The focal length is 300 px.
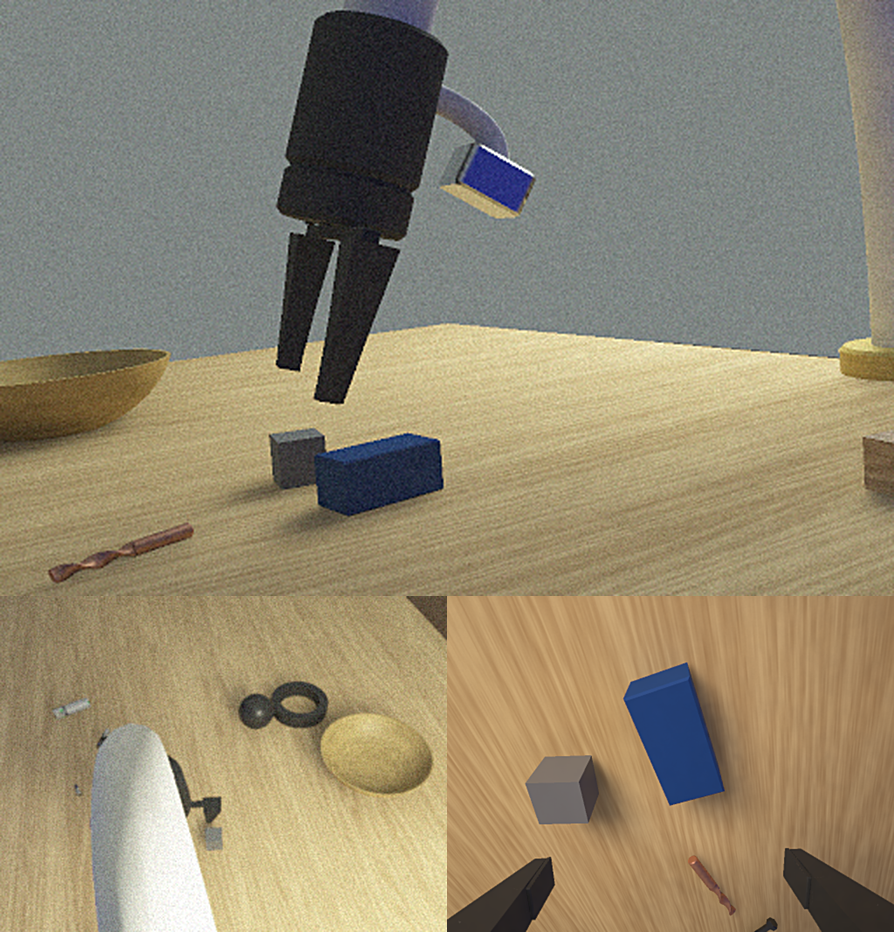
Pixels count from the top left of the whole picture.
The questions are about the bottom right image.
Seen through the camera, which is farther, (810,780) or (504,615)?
(810,780)

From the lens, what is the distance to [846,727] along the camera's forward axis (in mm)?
151

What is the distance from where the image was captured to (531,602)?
124 millimetres

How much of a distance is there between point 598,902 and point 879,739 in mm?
210

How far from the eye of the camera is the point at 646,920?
236mm

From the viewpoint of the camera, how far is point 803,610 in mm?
124

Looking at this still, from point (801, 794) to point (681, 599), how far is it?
120 mm

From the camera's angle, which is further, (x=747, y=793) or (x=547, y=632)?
(x=747, y=793)

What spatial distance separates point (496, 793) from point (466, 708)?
0.169 ft

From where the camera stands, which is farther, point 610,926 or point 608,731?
point 610,926

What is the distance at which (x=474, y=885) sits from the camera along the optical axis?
0.216 meters

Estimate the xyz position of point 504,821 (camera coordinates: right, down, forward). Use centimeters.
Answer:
(-10.2, 3.5, 18.5)

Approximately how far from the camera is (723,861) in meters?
0.201

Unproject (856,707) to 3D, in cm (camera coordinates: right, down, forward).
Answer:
(9.0, -2.7, 14.5)

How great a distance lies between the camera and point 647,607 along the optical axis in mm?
124

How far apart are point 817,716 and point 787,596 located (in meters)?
0.057

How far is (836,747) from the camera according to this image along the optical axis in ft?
0.513
